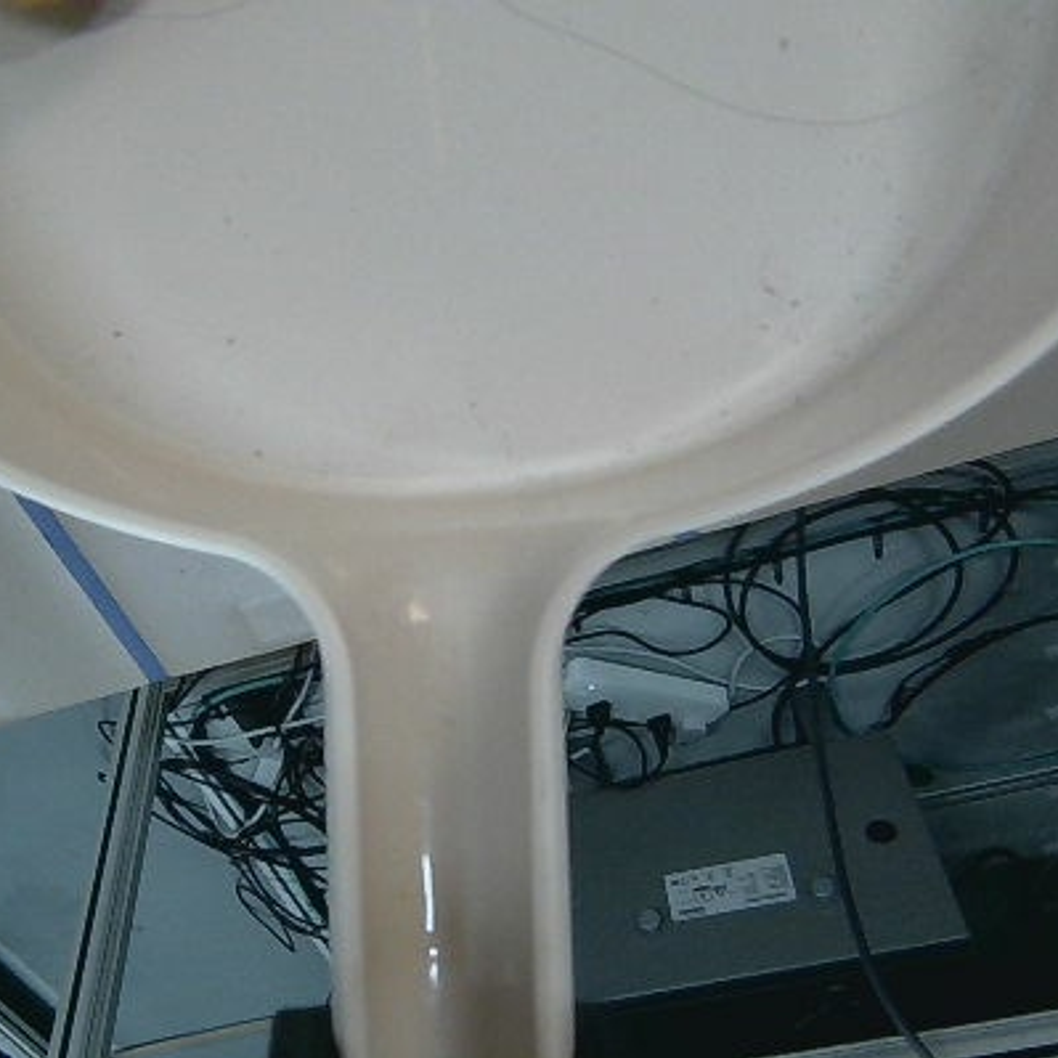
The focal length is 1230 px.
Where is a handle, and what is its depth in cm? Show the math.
Location: (441, 637)
Opposite edges: (332, 912), (565, 901)
Size in pixels = √((565 − 332)² + (912 − 901)²) = 233 px
Real size ≈ 2.9 cm
Depth = focal length × real size / size in pixels = 1230 × 2.9 / 233 = 15.3 cm
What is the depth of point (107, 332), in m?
0.220
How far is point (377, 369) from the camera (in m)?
0.220
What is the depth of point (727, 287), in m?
0.211
